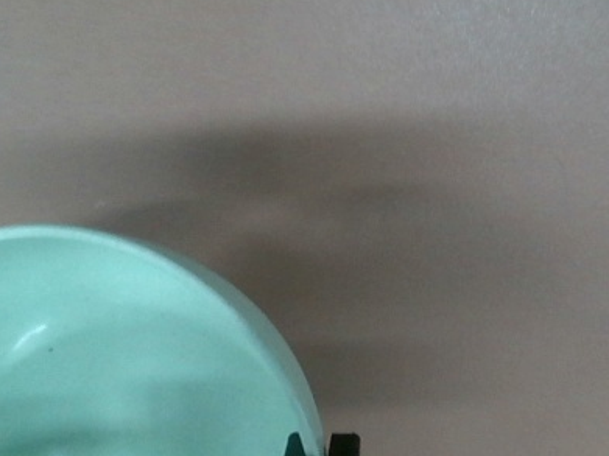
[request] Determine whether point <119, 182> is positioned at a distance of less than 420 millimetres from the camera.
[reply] yes
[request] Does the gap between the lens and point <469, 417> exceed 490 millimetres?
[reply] no
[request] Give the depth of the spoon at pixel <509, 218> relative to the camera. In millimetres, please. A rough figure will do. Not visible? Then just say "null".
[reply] null
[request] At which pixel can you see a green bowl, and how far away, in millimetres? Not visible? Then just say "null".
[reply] <66, 402>, 204 millimetres
